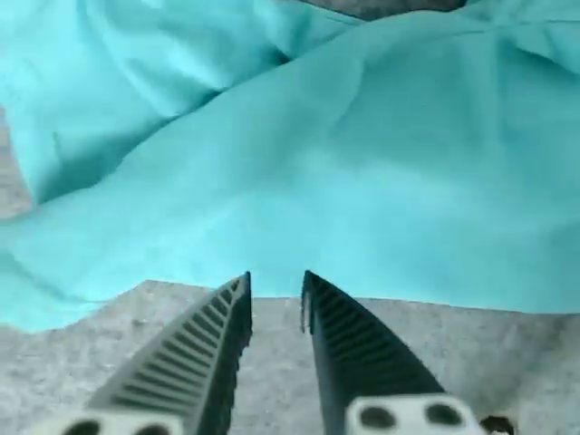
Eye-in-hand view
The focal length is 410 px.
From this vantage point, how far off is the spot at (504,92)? ~16.6 centimetres
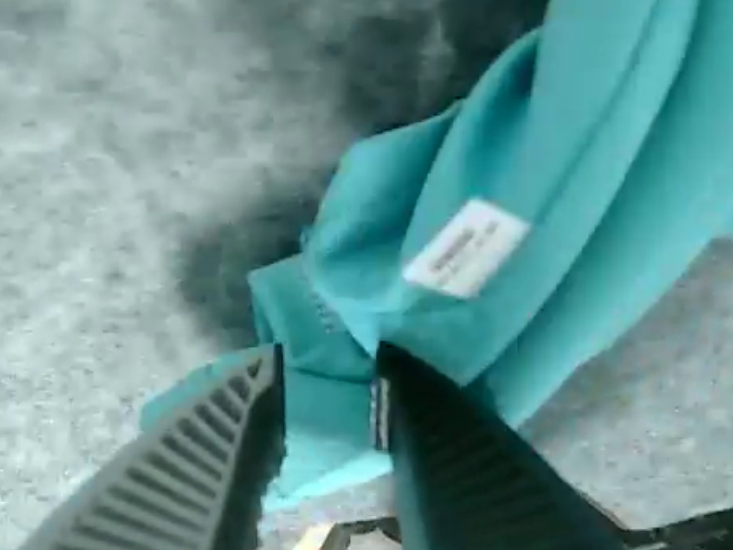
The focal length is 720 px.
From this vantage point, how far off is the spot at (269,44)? ~13.7 centimetres
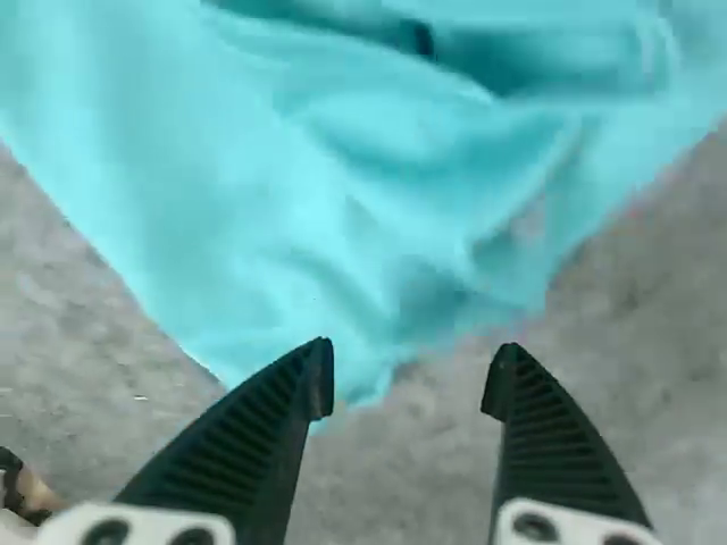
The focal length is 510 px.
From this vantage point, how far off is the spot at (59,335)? ~19.2 centimetres
